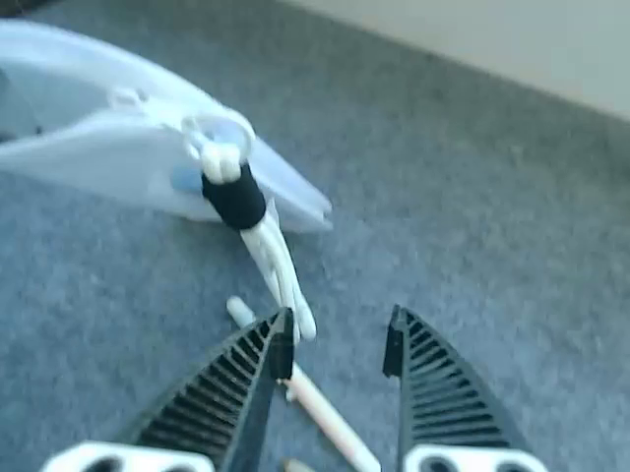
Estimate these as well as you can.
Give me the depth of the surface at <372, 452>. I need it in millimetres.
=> 254
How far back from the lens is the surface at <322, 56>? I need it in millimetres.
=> 496
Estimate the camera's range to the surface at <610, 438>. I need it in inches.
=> 10.1
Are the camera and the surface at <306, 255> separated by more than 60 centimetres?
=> nope
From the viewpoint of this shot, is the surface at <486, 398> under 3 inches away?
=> nope
